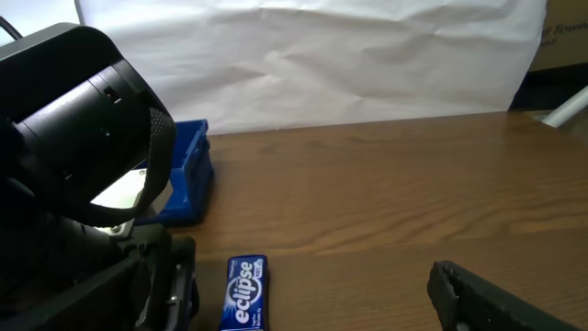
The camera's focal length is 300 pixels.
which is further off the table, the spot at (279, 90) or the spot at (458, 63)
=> the spot at (458, 63)
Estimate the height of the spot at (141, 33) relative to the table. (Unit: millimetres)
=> about 201 mm
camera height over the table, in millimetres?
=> about 245 mm
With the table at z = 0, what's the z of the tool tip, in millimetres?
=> about 168 mm
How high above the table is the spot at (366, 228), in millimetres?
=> about 0 mm
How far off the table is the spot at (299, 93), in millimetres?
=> about 77 mm
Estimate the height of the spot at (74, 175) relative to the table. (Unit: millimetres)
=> about 187 mm
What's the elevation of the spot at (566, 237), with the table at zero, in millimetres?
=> about 0 mm
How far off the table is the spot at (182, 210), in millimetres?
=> about 33 mm
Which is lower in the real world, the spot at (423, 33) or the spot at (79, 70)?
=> the spot at (423, 33)
